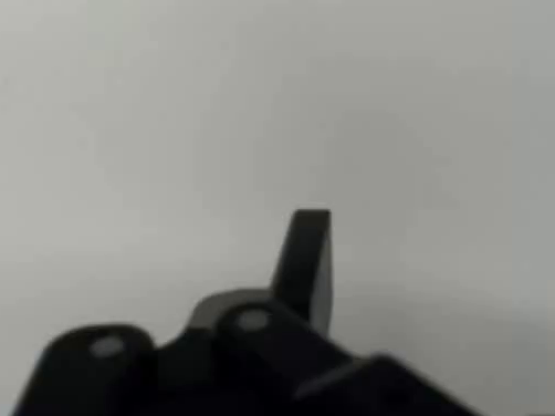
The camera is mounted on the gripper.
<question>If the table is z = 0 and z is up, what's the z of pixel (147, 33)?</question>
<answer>0.0 cm</answer>
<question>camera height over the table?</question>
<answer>42.5 cm</answer>
